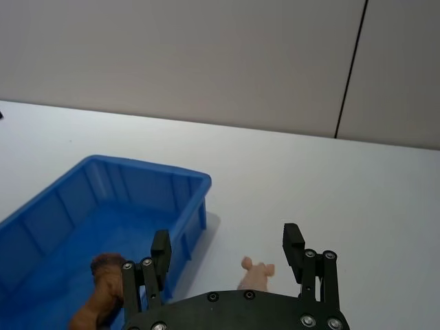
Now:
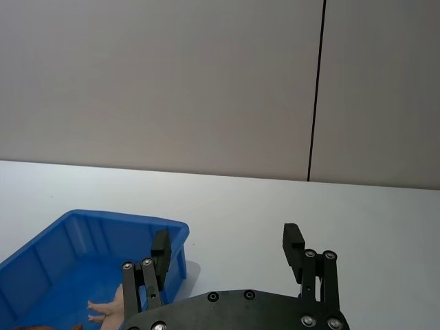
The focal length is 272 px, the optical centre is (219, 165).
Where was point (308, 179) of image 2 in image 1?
[335, 136]
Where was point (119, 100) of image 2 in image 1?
[138, 41]
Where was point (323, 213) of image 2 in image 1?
[350, 173]
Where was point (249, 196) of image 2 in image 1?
[273, 151]
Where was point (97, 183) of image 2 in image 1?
[115, 130]
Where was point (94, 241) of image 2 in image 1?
[114, 188]
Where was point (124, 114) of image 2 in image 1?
[143, 57]
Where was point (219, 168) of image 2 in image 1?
[242, 120]
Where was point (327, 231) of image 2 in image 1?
[354, 192]
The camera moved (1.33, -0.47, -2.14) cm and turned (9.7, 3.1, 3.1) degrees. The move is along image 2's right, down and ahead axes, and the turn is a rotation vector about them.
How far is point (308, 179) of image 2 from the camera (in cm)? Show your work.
In image 1: (335, 136)
Lens distortion: small
Without the rotation = (335, 136) rotated by (-9.7, -3.1, -3.1) degrees = (317, 177)
Parallax in x = 317 − 308 = 9 px, too small to triangulate
Depth ≈ 54.7 cm
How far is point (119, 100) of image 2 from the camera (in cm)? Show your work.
In image 1: (138, 41)
Lens distortion: small
Without the rotation = (138, 41) rotated by (-9.7, -3.1, -3.1) degrees = (122, 96)
Parallax in y = 96 − 100 = -4 px, too small to triangulate
Depth ≈ 56.0 cm
